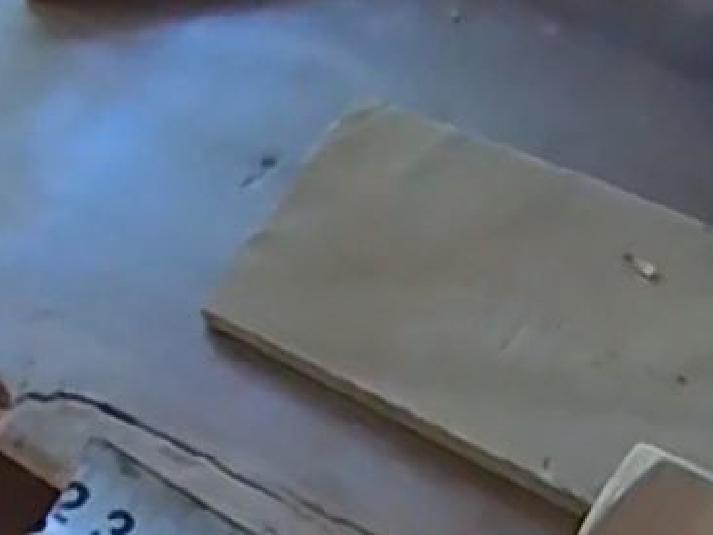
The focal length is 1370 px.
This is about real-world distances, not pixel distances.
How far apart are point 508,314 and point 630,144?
3.81 inches

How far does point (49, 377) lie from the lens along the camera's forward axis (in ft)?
1.467

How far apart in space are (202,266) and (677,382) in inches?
6.44

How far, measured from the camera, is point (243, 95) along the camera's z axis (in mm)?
516

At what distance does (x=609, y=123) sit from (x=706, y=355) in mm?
118

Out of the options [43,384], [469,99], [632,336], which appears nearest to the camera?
[632,336]

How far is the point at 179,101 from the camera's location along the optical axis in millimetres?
521

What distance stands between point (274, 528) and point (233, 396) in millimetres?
46

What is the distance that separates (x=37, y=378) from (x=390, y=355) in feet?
0.371

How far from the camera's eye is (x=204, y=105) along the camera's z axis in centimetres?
51.6

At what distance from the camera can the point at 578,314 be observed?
1.357 feet

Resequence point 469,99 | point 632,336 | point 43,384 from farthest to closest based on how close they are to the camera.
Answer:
1. point 469,99
2. point 43,384
3. point 632,336

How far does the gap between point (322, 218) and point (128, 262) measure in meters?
0.069

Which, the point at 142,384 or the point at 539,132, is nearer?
the point at 142,384

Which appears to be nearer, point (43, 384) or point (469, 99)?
point (43, 384)

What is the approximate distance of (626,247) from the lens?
16.72 inches

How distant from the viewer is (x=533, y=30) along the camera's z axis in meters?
0.517

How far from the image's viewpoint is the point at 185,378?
17.36 inches

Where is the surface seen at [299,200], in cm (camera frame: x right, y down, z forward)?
(-1.9, -2.2, 46.2)

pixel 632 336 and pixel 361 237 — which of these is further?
pixel 361 237

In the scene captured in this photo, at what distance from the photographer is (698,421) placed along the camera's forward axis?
1.269ft

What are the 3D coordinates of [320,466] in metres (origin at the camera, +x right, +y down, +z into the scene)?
(-0.010, 0.059, 0.418)

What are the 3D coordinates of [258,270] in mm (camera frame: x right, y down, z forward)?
(-31, 1, 446)
